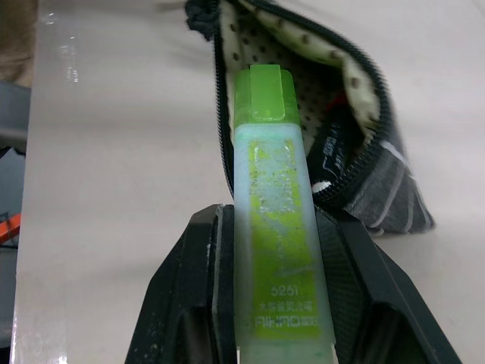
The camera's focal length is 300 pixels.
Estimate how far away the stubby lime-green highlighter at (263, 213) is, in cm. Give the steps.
Actual size ≈ 2.2 cm
Edge pixels: (234, 214), (314, 213)
Size in the image = √((314 − 234)² + (214 − 213)²) = 80 px
Distance from the camera = focal length × actual size / size in the image = 300 × 2.2 / 80 = 8.2 cm
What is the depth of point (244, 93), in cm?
10.7
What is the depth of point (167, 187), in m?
0.195
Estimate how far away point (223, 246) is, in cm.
7.6
